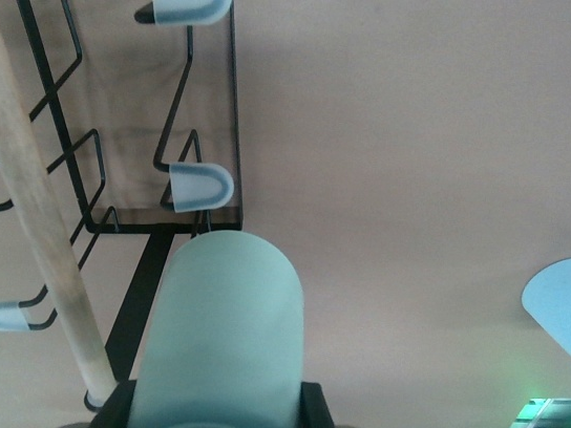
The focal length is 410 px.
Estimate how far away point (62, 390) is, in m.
0.495
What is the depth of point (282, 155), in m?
0.309
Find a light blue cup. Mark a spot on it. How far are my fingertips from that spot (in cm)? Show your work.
Where the fingertips would meet: at (222, 401), depth ≈ 16.4 cm
Light blue cup: at (212, 427), depth ≈ 11.7 cm
Ahead = object depth - fingertip depth = 11.7 - 16.4 = -4.7 cm
Right of the fingertips ≈ 0.0 cm
Down from the fingertips ≈ -0.9 cm
Distance = √(ahead² + right² + down²) = √((-4.7)² + 0.0² + (-0.9)²) = 4.8 cm
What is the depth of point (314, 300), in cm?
39.7
